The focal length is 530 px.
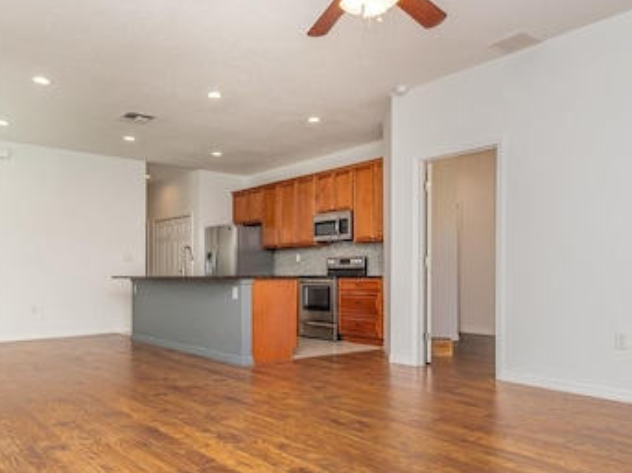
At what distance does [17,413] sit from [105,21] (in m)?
2.75

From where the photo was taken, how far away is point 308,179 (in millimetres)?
7937

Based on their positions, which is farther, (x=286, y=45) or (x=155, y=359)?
(x=155, y=359)

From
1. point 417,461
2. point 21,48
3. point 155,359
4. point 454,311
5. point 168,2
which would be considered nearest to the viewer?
point 417,461

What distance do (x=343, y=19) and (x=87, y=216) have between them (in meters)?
5.46

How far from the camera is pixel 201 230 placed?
9.23 metres

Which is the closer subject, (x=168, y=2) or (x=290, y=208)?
(x=168, y=2)

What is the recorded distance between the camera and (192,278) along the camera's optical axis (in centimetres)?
582

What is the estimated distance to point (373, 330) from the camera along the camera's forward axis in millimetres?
6788

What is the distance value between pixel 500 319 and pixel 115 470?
3288 mm

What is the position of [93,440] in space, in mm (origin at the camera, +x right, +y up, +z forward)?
(-1230, -1128, 2828)

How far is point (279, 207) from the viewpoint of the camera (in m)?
8.50

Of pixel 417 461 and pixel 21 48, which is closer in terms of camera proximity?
pixel 417 461

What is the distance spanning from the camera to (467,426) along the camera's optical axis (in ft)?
10.4

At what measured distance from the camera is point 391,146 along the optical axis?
218 inches

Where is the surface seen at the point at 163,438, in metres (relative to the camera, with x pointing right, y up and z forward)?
(-0.86, -1.13, 2.88)

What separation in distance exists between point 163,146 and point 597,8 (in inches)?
219

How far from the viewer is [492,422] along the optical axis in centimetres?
325

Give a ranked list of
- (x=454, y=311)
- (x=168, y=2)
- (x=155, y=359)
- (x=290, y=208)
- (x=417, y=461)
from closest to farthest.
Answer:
(x=417, y=461) < (x=168, y=2) < (x=155, y=359) < (x=454, y=311) < (x=290, y=208)

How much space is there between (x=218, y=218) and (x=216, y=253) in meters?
0.78

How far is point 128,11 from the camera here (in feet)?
11.9

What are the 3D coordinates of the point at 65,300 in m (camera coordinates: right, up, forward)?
(-3.61, -0.94, 7.45)

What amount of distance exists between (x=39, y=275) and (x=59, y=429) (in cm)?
487
